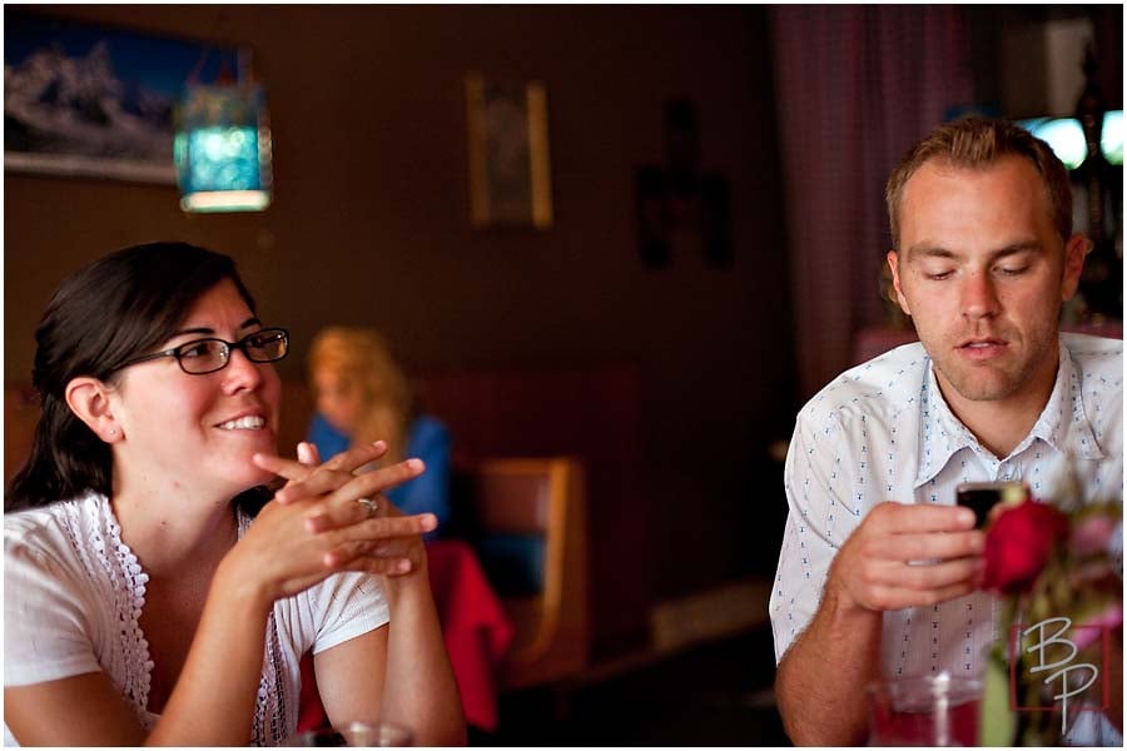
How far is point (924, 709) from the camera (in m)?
0.971
